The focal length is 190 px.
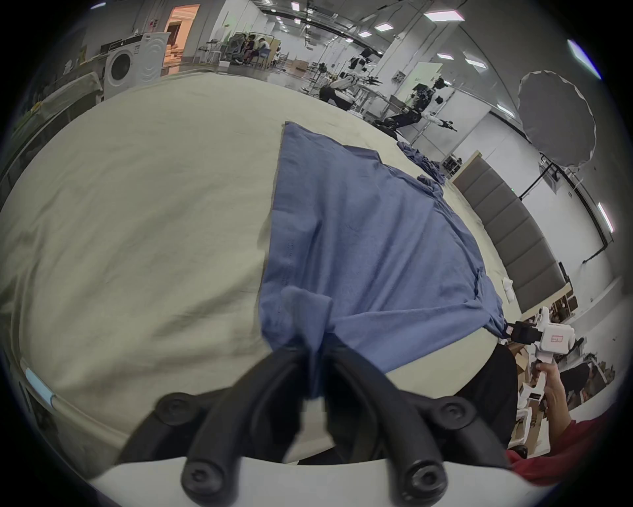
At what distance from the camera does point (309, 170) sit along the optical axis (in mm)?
236

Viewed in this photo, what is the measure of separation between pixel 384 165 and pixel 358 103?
4.397 meters

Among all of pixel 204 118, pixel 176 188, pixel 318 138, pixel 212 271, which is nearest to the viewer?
pixel 212 271

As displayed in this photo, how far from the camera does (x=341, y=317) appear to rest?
0.140 meters

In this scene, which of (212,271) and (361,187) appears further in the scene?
(361,187)

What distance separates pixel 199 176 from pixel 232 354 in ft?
0.572

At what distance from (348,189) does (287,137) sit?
0.515 feet

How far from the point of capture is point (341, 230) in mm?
192

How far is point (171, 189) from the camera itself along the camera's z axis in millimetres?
140

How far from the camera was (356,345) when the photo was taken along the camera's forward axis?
13.3 cm

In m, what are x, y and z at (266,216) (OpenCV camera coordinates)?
(-0.048, -0.036, 0.172)

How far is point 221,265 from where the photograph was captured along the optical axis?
0.418ft

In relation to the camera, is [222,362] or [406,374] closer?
[222,362]

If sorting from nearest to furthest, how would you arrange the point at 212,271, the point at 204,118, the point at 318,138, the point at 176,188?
the point at 212,271 → the point at 176,188 → the point at 204,118 → the point at 318,138

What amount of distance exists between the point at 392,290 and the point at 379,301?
25mm

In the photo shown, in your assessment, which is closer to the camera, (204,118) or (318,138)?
(204,118)

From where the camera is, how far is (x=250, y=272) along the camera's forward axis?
13.5cm

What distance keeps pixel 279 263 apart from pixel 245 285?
0.032 m

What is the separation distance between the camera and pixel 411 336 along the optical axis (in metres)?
0.157

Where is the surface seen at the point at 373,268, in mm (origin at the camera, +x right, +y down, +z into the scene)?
(57, 14, 180)

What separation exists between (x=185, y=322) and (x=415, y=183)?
52.3 cm

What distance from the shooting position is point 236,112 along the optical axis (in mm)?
290

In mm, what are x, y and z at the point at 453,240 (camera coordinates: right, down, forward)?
(325, -34, 367)
